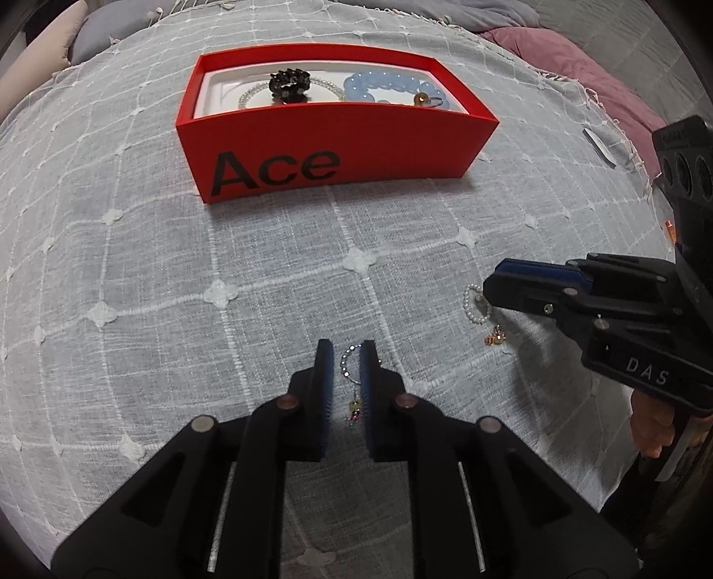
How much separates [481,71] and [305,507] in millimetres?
537

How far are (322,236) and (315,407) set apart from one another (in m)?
0.089

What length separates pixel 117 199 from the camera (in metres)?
0.132

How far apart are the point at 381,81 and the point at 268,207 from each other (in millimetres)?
116

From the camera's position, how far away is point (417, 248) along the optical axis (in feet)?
0.488

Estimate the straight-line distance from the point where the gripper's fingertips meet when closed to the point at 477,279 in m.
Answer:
0.086

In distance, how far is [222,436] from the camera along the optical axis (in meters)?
0.066

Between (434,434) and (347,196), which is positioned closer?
(434,434)

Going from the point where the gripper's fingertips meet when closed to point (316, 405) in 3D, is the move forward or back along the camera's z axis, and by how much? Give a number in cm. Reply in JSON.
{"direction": "back", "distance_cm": 5.1}

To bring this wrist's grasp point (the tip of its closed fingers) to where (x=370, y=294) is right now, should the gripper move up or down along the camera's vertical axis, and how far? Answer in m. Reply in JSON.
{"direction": "up", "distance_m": 0.028}

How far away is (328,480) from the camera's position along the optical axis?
9.6 centimetres

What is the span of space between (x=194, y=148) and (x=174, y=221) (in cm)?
5.0

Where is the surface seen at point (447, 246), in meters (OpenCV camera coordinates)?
(0.060, -0.020, 0.153)

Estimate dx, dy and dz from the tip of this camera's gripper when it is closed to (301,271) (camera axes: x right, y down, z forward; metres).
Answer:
(-0.021, -0.039, 0.003)

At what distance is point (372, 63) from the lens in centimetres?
15.7

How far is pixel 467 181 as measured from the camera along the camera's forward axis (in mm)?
180

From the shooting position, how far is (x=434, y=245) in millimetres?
152

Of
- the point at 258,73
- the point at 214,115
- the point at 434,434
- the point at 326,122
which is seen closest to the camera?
the point at 434,434

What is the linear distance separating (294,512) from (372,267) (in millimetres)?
126

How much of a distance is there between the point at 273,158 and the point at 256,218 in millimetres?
34

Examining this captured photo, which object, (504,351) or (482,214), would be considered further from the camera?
(482,214)

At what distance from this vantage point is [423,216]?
159 mm

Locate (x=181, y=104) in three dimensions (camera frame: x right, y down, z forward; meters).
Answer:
(-0.076, -0.082, 0.092)

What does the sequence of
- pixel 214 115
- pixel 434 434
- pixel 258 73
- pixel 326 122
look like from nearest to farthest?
pixel 434 434, pixel 214 115, pixel 326 122, pixel 258 73

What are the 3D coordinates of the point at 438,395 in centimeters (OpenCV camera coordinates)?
(4.5, 5.5, 11.8)

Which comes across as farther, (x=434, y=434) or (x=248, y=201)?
(x=248, y=201)

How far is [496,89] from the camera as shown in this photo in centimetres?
28.4
